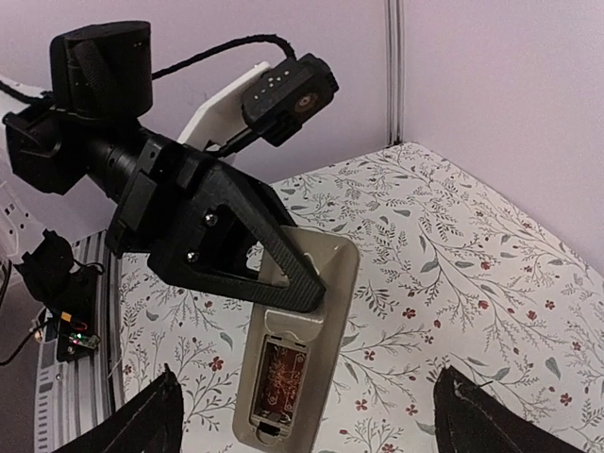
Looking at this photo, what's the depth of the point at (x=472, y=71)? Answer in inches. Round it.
It's roughly 20 in from the lens.
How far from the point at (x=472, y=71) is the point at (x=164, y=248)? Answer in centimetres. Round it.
Best guess: 61 cm.
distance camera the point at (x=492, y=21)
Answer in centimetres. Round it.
That's 41 cm.
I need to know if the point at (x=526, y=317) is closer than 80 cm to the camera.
Yes.
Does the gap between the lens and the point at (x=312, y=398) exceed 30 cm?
No.
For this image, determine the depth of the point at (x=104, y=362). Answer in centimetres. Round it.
Approximately 36 cm.
